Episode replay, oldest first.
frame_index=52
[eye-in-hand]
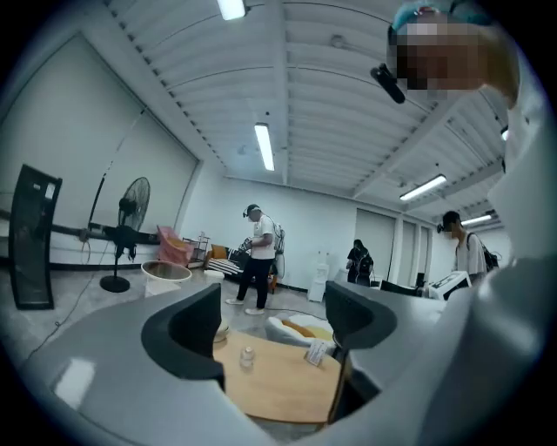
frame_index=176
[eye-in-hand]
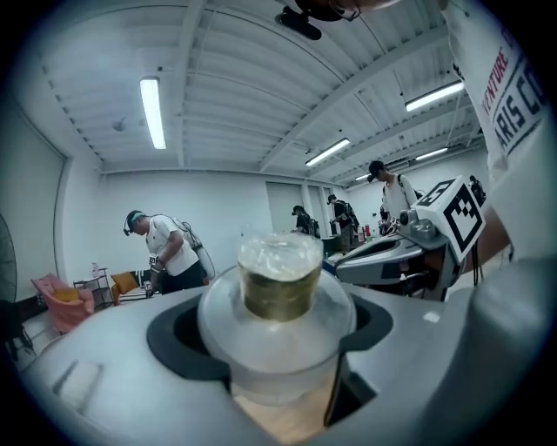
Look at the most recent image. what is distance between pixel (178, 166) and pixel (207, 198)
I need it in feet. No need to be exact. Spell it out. Three feet.
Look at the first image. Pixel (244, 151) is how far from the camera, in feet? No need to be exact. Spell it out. Seven feet.
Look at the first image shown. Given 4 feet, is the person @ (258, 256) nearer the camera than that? No.
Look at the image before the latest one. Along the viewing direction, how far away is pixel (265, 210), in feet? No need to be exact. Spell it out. Twelve feet.
